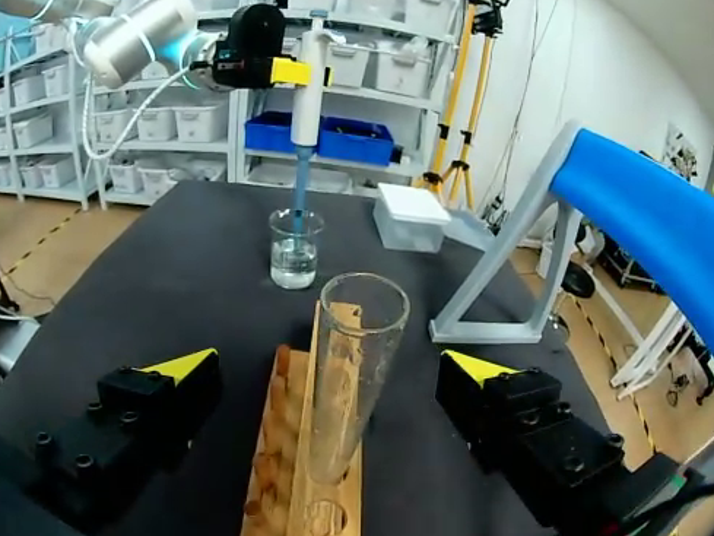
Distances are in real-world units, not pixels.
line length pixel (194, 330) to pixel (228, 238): 19.1 cm
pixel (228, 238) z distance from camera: 44.5 cm
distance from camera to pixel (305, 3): 116.7 cm
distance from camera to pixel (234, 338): 30.1 cm
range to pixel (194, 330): 29.4 cm
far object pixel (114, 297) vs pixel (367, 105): pixel (367, 105)
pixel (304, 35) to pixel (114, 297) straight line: 37.0 cm
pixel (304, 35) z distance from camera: 22.9 cm
